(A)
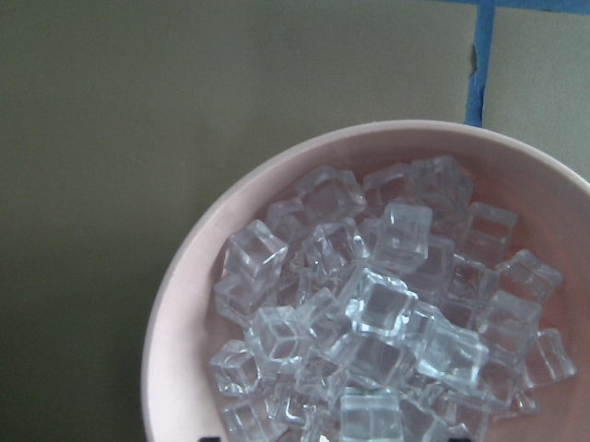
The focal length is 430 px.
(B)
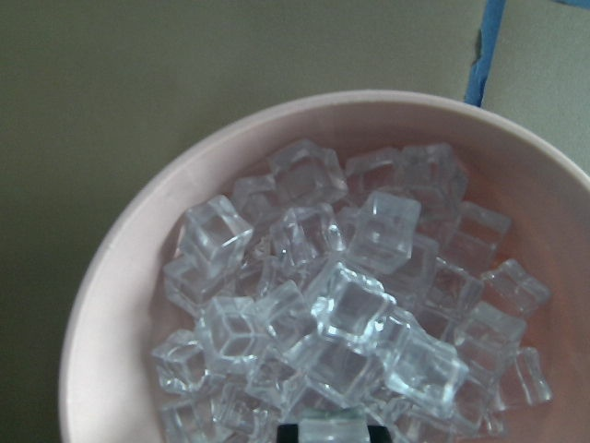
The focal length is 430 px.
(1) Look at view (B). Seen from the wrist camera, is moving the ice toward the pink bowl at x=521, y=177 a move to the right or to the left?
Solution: right
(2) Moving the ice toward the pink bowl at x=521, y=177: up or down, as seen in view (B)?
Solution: up
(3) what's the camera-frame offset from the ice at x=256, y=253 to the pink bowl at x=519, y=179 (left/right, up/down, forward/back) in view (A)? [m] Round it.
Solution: 0.11 to the right / 0.03 up / 0.02 back
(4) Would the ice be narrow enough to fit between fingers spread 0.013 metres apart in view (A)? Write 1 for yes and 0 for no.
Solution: 0
